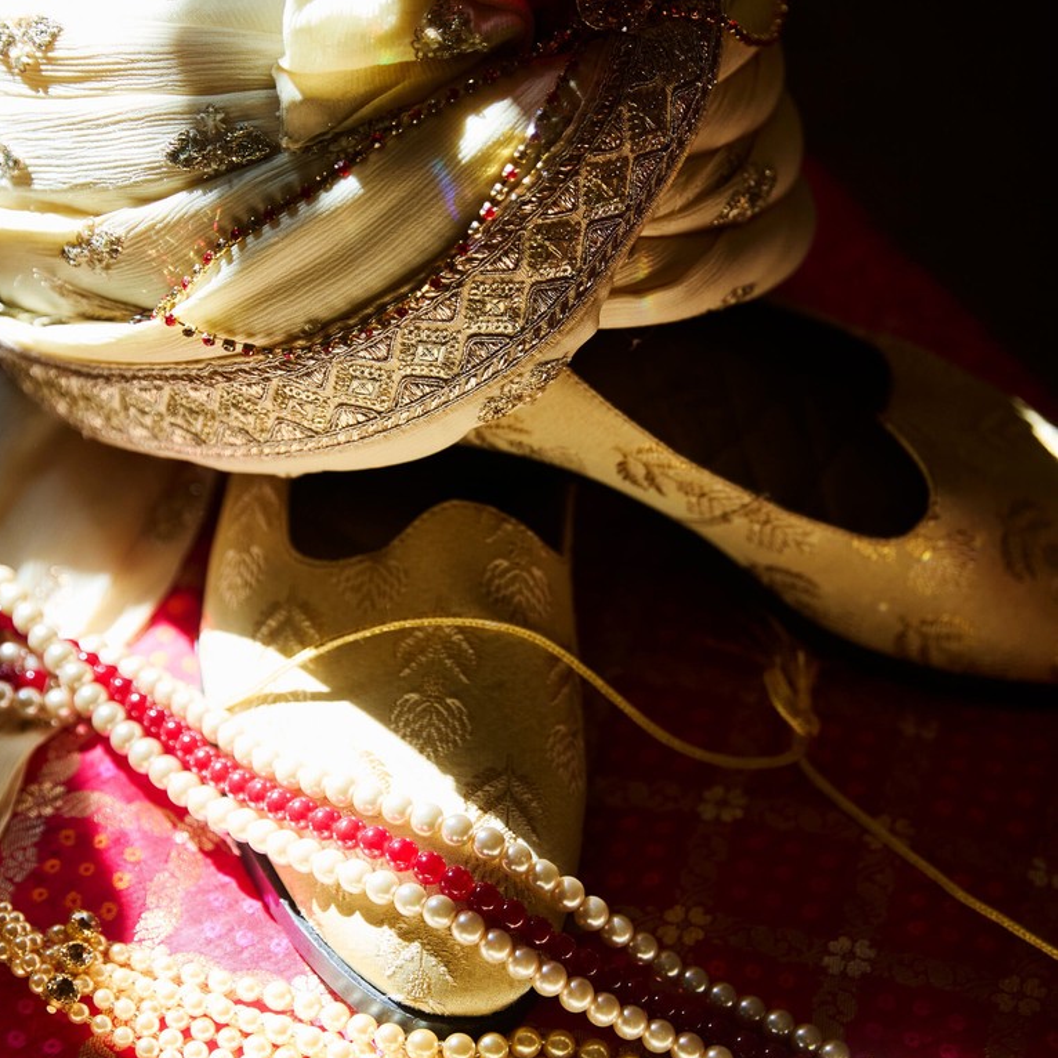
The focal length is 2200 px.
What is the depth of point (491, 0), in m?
0.50
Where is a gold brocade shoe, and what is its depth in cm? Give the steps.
Pixel: (402, 700)
Edge pixels: (383, 470), (434, 1021)
Span in pixels = √((434 − 383)² + (1021 − 470)²) = 553 px
Actual span ≈ 15.0 cm
Depth = focal length × actual span / span in pixels = 2200 × 15.0 / 553 = 59.7 cm
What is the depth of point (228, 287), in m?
0.52
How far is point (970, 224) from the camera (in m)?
0.78
